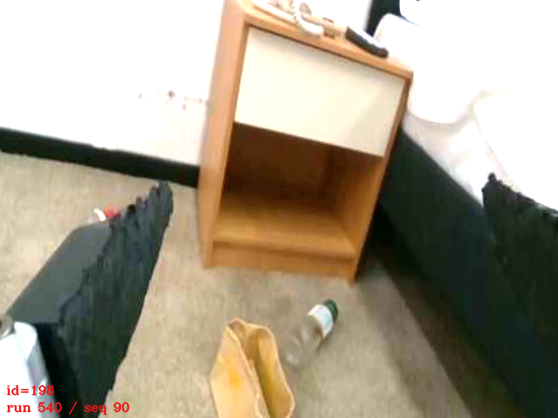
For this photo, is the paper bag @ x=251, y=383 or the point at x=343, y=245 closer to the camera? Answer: The paper bag @ x=251, y=383.
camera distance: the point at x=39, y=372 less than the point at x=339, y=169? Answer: Yes.
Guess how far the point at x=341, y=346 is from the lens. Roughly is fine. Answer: 86 cm.
